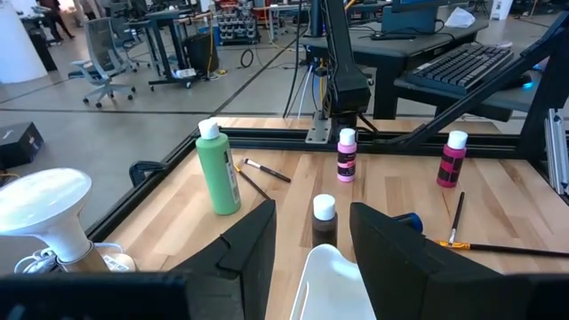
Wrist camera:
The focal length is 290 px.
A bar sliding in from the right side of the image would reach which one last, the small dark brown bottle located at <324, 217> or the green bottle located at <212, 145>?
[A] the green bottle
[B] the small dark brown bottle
A
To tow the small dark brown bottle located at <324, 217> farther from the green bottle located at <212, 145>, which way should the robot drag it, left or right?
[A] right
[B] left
A
